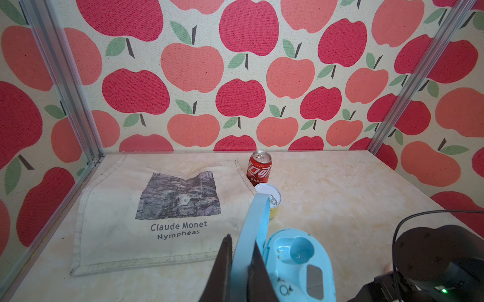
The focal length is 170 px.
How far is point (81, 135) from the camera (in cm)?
52.5
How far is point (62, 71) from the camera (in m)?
0.444
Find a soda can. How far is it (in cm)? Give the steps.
Location: (259, 167)
Edges: (248, 166), (270, 170)
Apparent span = sqrt((270 - 248)^2 + (170 - 166)^2) = 22 px
Actual span: about 6.0 cm
Depth = focal length * actual span / apparent span = 170 * 6.0 / 22 = 46.4 cm
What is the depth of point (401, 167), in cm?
75.2
